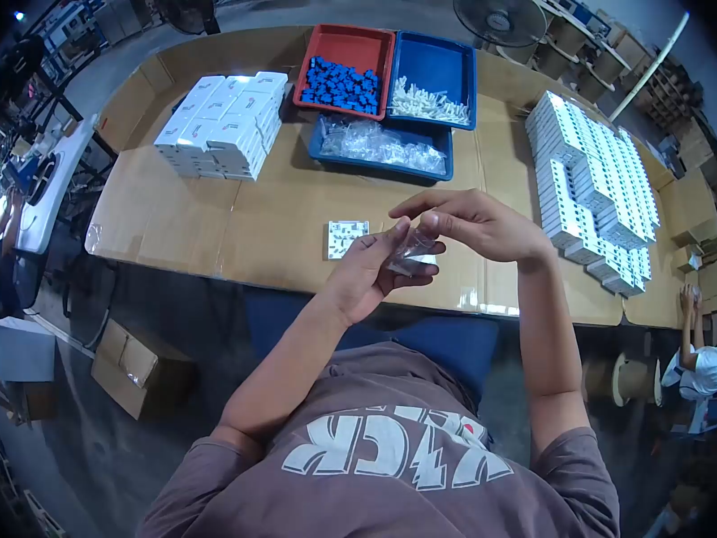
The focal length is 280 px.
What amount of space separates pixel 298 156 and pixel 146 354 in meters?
0.948

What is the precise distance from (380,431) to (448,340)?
32.3 centimetres

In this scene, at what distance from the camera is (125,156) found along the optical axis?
636 mm

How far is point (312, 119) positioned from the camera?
2.230 ft

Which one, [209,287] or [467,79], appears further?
[209,287]

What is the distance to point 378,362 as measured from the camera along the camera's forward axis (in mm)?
413

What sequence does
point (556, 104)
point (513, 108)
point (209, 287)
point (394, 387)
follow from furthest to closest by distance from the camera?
1. point (209, 287)
2. point (513, 108)
3. point (556, 104)
4. point (394, 387)

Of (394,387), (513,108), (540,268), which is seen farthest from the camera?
(513,108)

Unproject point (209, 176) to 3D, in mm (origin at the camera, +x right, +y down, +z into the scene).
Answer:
(-392, -247, 623)

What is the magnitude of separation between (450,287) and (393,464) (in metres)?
0.415

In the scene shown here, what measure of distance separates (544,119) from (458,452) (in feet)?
2.954

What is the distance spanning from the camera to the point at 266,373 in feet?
1.061

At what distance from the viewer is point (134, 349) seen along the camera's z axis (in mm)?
824

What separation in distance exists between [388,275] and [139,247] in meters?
0.655

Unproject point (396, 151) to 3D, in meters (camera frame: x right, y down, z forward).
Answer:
(0.092, -0.286, 0.626)

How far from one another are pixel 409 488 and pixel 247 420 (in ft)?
0.801

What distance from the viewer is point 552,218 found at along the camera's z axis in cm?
58.9

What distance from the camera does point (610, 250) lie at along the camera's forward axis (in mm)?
533

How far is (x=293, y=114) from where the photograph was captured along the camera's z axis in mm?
690

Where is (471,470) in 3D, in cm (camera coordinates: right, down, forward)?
(11.5, 20.2, 20.6)

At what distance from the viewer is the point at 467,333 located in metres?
0.575

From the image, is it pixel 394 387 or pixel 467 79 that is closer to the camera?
pixel 394 387

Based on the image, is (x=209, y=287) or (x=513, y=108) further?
(x=209, y=287)
